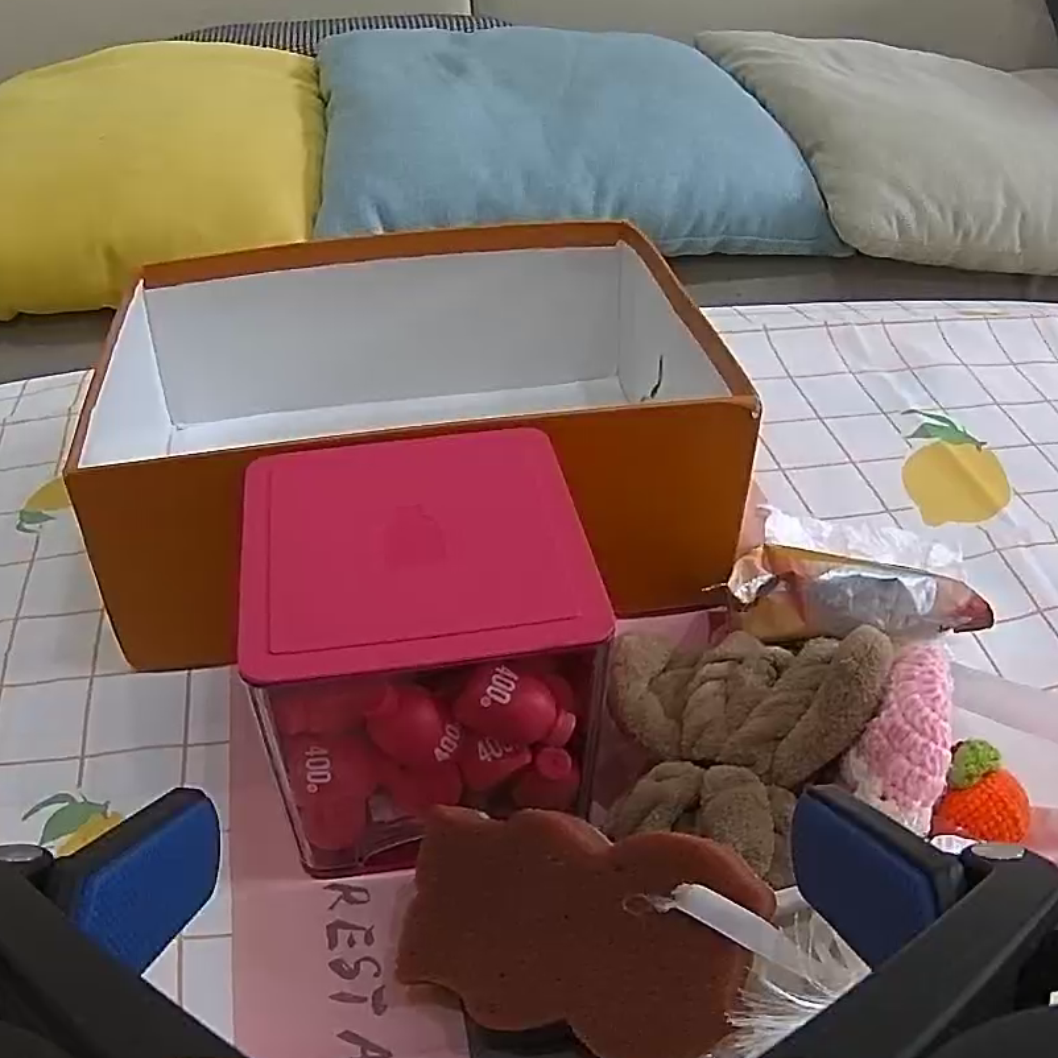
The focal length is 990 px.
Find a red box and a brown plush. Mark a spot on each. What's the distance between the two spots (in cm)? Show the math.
Red box: at (422, 604), depth ≈ 30.6 cm
Brown plush: at (533, 920), depth ≈ 29.5 cm
Offset across the image ≈ 10.4 cm
Depth offset = 30.6 - 29.5 = 1.1 cm
Distance = √(offset across the image² + depth offset²) = √(10.4² + 1.1²) = 10.5 cm
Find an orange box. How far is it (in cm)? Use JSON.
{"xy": [569, 330], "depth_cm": 58.0}
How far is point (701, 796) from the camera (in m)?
0.327
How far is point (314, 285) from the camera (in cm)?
53.7
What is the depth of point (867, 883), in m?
0.115
